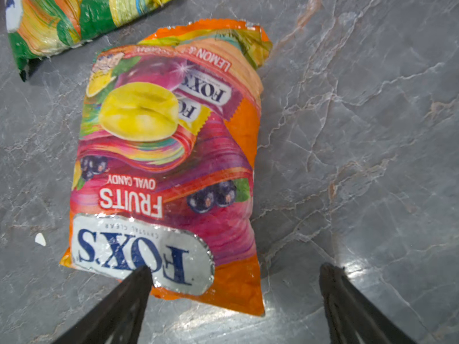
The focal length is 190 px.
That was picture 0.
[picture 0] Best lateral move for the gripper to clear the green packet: right.
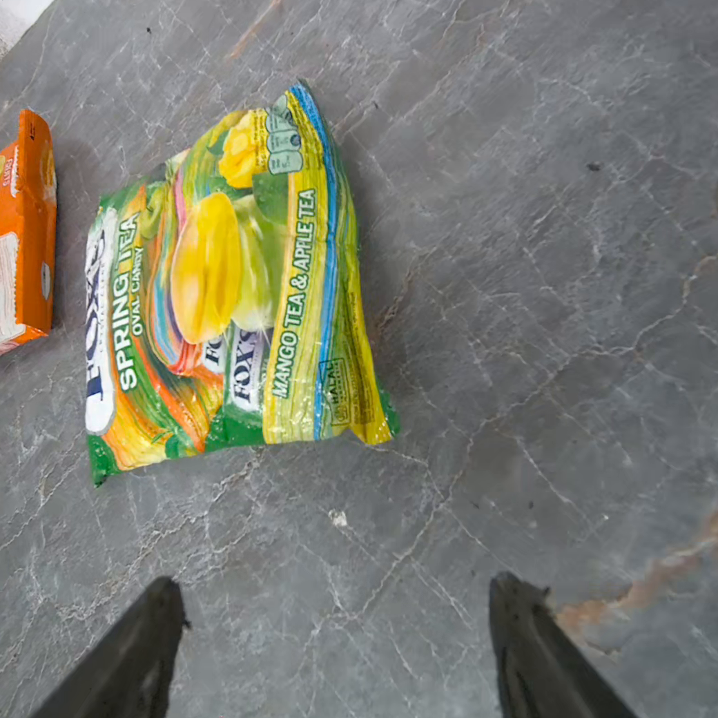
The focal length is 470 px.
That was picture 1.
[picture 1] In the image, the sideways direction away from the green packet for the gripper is right.
